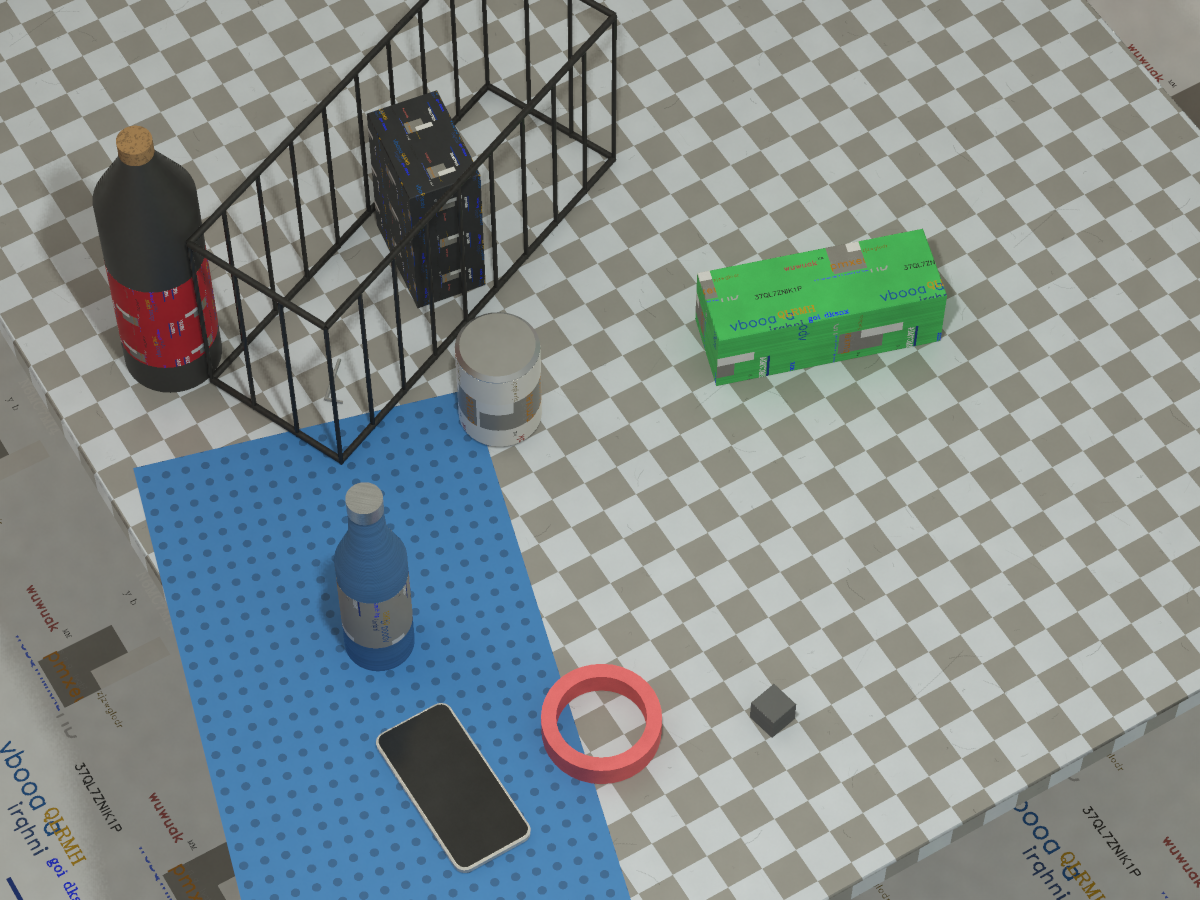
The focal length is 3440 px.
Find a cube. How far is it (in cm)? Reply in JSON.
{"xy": [772, 710], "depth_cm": 287.4}
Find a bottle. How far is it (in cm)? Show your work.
Position in the image: (373, 585)
Endpoints: (336, 580), (408, 572)
Apparent span = √((408 - 336)² + (580 - 572)²) = 72 px
Real span ≈ 6.0 cm
Depth = focal length × real span / apparent span = 3440 × 6.0 / 72 = 286.7 cm
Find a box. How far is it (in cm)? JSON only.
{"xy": [414, 183], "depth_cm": 299.3}
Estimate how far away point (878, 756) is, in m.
2.881
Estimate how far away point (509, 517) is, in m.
3.006
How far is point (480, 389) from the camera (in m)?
2.968
